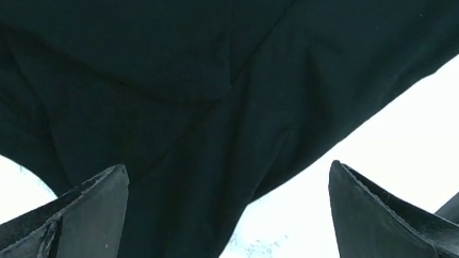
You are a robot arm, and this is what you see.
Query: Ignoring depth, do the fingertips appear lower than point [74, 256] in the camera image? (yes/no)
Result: No.
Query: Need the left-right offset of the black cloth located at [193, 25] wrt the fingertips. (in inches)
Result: Something like 0.9 inches to the left.
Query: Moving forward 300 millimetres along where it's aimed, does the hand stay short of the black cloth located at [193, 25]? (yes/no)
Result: no
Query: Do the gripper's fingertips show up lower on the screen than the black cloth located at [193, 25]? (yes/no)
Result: Yes.
